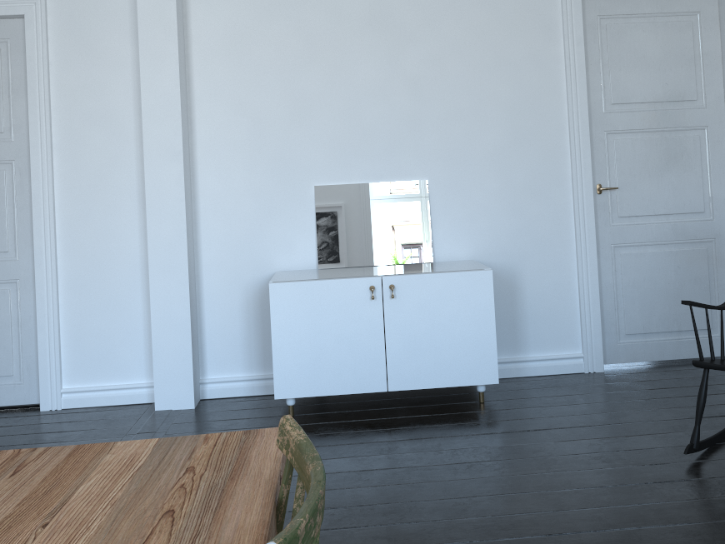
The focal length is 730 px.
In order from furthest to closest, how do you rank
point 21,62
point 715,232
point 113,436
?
1. point 715,232
2. point 21,62
3. point 113,436

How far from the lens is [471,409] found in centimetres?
404

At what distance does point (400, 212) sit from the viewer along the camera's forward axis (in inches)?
176

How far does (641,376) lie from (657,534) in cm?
202

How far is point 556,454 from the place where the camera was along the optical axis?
3341 mm

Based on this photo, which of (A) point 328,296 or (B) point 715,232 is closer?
(A) point 328,296

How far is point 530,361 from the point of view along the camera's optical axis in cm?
461

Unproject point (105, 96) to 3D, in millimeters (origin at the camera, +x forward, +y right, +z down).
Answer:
(4344, -1547, -1054)

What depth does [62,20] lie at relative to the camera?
4283 mm

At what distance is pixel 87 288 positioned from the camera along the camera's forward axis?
447cm

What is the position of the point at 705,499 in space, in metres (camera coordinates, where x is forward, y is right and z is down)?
(2.81, 1.26, 0.83)

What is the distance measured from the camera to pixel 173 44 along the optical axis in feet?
13.6

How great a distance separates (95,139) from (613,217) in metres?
3.23

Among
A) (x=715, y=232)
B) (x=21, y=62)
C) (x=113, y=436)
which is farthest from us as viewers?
(x=715, y=232)

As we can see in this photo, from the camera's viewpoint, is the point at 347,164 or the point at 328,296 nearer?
the point at 328,296

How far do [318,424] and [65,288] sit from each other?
5.79 ft

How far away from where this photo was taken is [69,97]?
14.2 ft

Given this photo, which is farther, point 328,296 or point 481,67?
point 481,67

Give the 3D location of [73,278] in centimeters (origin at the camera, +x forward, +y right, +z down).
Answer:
(446, -172, 3)

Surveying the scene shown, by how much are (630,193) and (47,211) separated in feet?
11.7

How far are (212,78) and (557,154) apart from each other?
218cm

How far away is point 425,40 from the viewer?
4.38m

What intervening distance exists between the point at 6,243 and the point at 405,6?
281 centimetres
